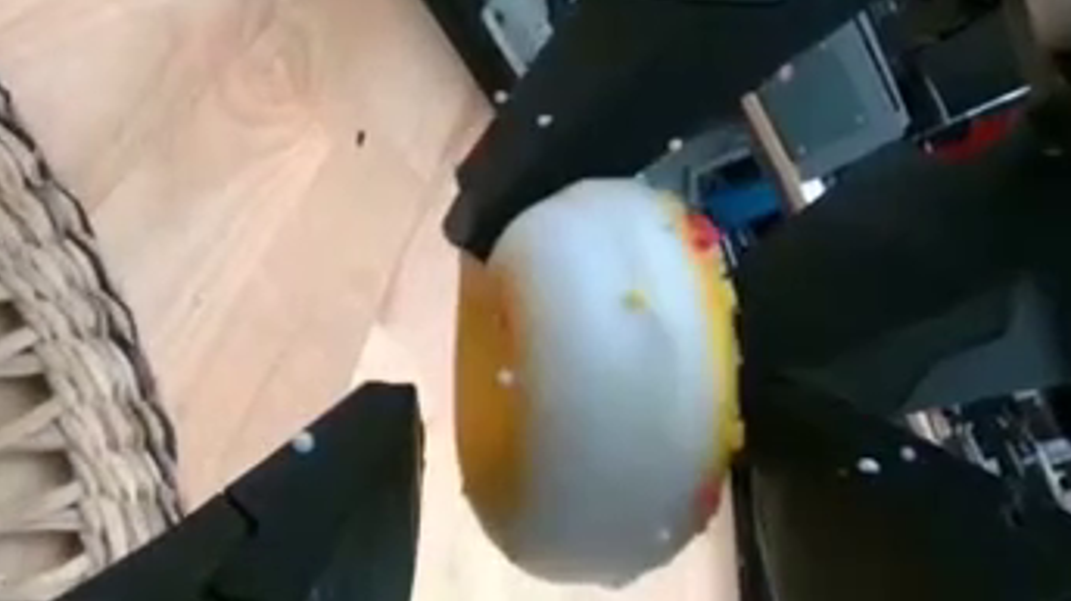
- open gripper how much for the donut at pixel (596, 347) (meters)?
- 0.026 meters
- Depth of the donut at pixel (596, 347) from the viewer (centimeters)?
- 8.9 centimeters
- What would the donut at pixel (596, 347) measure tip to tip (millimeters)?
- 39 millimeters
